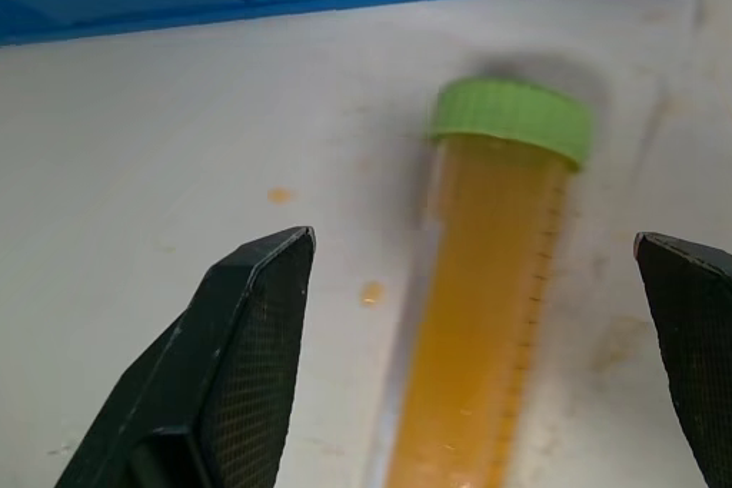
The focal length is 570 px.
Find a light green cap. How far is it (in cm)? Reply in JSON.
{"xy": [499, 108], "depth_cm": 12.0}
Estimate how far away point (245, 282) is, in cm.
7.3
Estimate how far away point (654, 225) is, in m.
0.13
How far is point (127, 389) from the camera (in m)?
0.06
